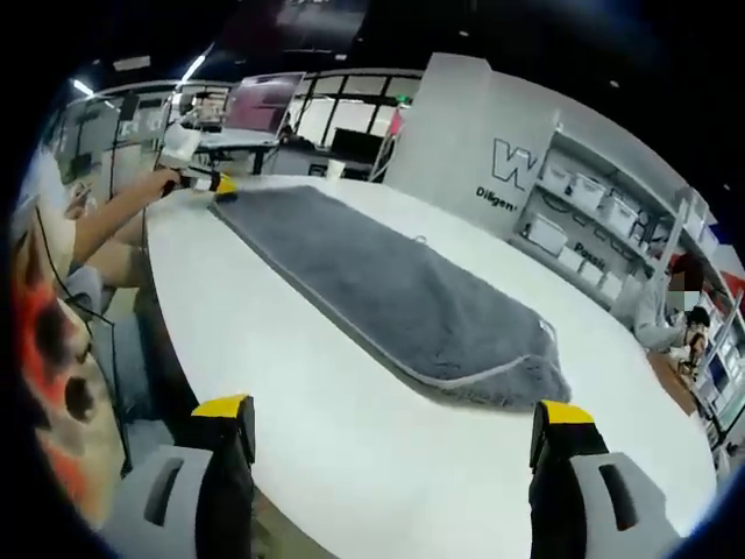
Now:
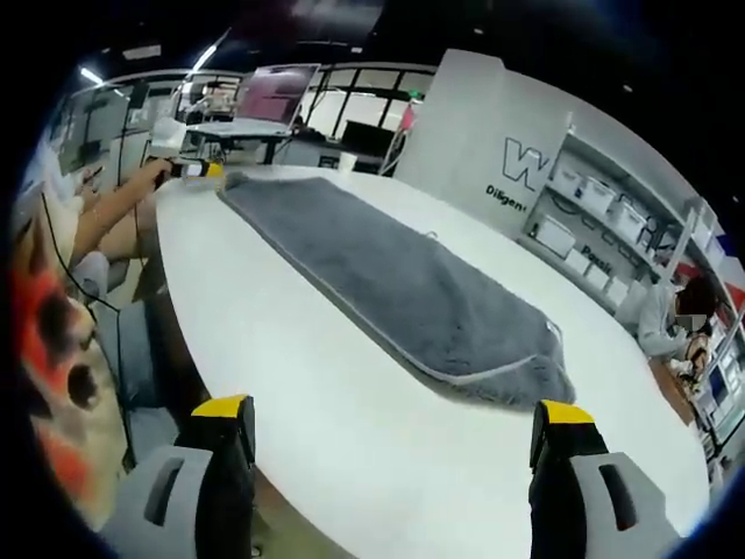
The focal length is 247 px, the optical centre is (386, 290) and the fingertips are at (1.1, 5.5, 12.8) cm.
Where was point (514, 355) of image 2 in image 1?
[507, 356]
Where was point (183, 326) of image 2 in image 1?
[175, 339]
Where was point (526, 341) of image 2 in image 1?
[520, 342]
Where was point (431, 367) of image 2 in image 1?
[420, 372]
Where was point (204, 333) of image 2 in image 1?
[197, 346]
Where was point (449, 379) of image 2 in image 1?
[439, 383]
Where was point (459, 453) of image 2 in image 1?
[451, 457]
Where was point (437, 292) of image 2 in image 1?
[424, 295]
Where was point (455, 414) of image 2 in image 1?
[448, 417]
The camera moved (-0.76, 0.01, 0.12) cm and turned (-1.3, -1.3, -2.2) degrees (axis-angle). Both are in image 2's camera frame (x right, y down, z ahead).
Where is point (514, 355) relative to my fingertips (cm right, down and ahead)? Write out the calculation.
Same point in image 1: (507, 356)
Lens distortion: too large to triangulate
Depth ≈ 26.9 cm
Right of the camera ≈ 15.9 cm
Down from the camera ≈ 8.0 cm
From the fingertips = (right, down, depth) - fingertips = (15.9, 8.0, 26.9) - (1.1, 5.5, 12.8) = (14.8, 2.5, 14.1) cm
Would the fingertips close on that exact spot? no
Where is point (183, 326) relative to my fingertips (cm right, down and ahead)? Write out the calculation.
Same point in image 1: (175, 339)
Lens distortion: too large to triangulate
Depth ≈ 15.5 cm
Right of the camera ≈ -17.2 cm
Down from the camera ≈ 3.1 cm
From the fingertips = (right, down, depth) - fingertips = (-17.2, 3.1, 15.5) - (1.1, 5.5, 12.8) = (-18.3, -2.4, 2.7) cm
Would the fingertips close on that exact spot? no
